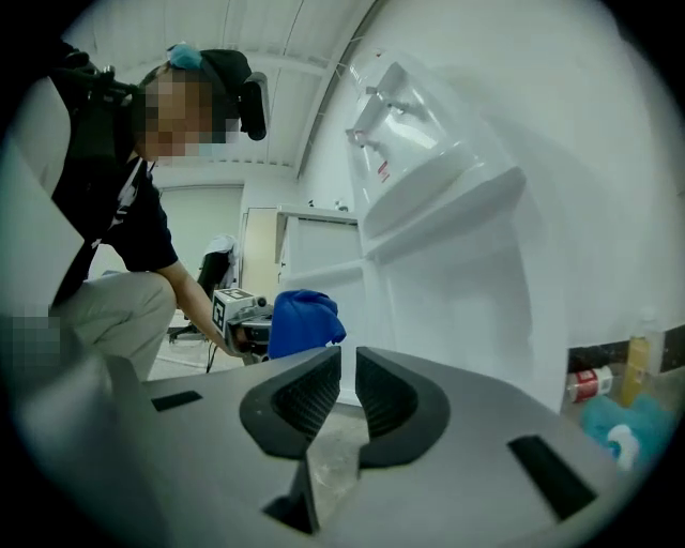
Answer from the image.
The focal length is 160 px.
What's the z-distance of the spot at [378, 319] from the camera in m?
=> Close to 0.332 metres.
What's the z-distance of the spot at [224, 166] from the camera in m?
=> Close to 2.268 metres.
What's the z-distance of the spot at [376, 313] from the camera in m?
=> Close to 0.335 metres.
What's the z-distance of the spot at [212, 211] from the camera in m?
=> Close to 2.190 metres.
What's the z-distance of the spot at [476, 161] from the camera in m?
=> Close to 0.118 metres.
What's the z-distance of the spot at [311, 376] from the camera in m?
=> Close to 0.074 metres.
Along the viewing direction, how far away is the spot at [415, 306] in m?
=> Depth: 0.330 metres.
